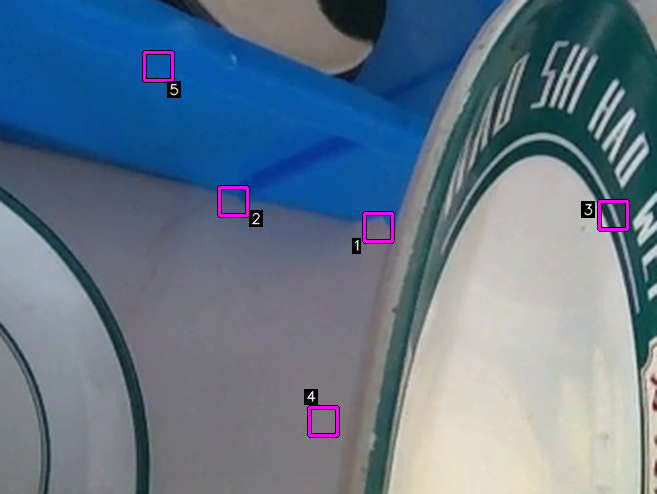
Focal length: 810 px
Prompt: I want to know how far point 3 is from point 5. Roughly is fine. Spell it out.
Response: Twelve centimetres

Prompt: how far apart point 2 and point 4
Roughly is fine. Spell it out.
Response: Ten centimetres

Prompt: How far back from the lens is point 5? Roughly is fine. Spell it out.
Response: Twenty-one centimetres

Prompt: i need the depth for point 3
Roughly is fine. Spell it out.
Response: Seventeen centimetres

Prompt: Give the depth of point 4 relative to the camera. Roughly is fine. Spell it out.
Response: Thirty-four centimetres

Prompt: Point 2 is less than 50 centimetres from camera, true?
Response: Yes

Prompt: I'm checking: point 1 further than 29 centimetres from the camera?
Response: Yes

